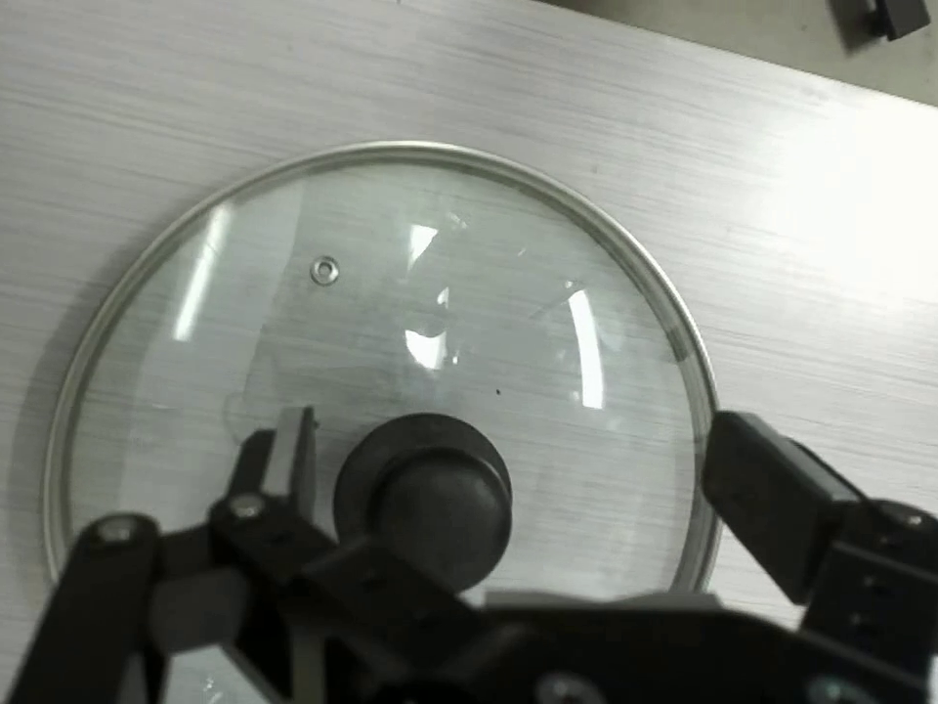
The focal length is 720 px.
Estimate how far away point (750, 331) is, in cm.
28.3
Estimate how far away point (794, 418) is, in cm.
28.8
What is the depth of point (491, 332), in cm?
26.7
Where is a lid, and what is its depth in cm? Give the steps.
Position in the image: (399, 289)
Endpoints: (79, 348), (712, 387)
Size in pixels = sqrt((712 - 79)^2 + (387 - 348)^2) = 634 px
Real size ≈ 23.3 cm
Depth = focal length * real size / size in pixels = 720 * 23.3 / 634 = 26.5 cm
